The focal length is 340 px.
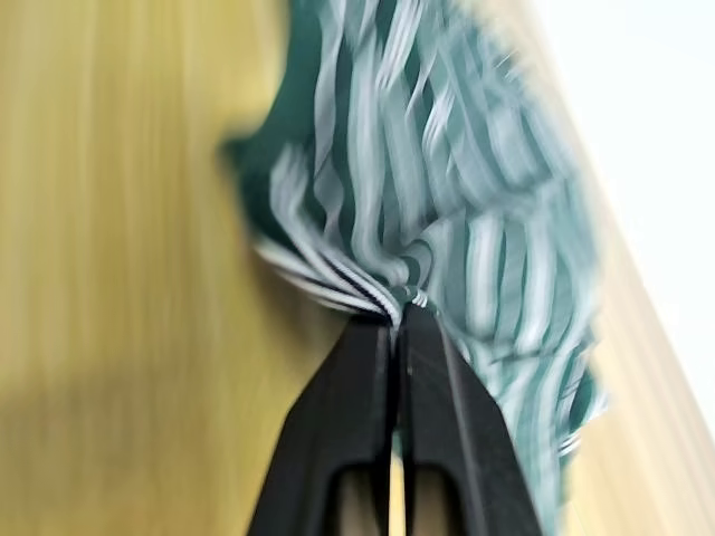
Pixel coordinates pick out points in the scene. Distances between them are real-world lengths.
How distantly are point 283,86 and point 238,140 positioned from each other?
3.4cm

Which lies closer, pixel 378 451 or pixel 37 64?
pixel 378 451

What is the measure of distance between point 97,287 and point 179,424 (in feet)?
0.155

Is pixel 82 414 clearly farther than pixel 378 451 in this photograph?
Yes

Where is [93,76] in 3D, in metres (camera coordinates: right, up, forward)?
(-0.092, 0.073, 0.116)

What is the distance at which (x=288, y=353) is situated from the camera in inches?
5.09

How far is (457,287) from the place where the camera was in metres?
0.158

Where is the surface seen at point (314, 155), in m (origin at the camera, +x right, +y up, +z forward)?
(-0.019, 0.054, 0.140)

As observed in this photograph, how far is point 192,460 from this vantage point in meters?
0.102

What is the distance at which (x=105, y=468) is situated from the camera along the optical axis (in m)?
0.091

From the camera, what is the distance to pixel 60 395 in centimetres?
9.0

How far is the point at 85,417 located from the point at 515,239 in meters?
0.192

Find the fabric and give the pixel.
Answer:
(391,201)

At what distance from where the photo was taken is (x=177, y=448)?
100mm

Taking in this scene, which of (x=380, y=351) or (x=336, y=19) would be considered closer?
(x=380, y=351)

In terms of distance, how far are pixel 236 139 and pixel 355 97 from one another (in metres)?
0.056

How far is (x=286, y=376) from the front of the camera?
12.6 centimetres

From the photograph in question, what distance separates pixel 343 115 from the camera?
14.7cm
